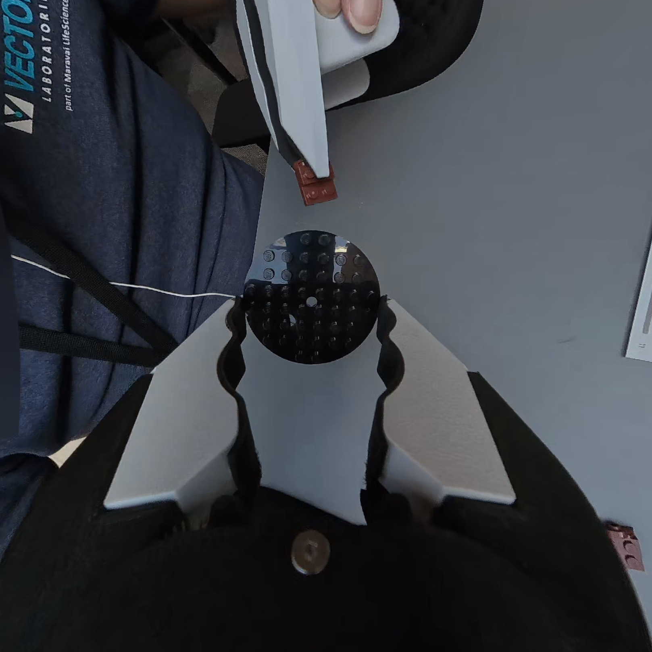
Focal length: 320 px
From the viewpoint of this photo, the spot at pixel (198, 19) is 1.55 metres away.
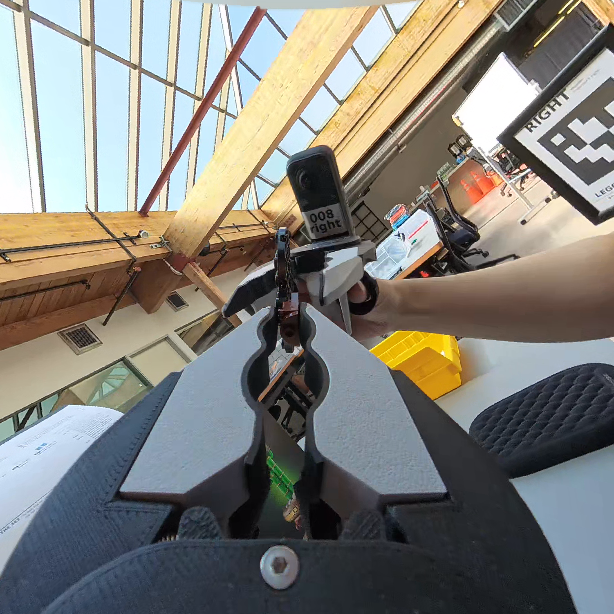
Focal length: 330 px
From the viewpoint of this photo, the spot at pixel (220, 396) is 0.08 metres away.
